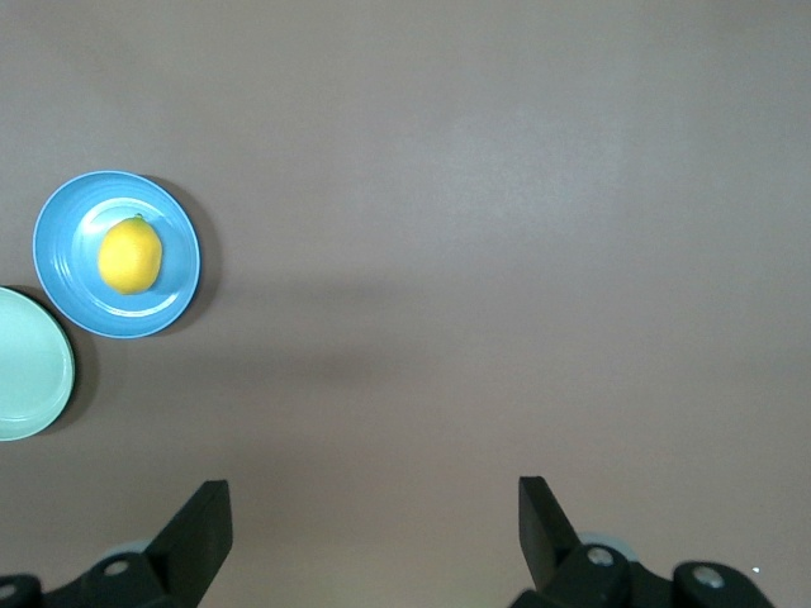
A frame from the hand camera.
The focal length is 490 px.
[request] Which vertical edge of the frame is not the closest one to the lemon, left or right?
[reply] Right.
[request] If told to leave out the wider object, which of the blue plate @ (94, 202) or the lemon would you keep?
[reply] The lemon.
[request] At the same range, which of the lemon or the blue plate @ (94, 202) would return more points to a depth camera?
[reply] The blue plate.
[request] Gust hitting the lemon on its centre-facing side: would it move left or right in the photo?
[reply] Left.
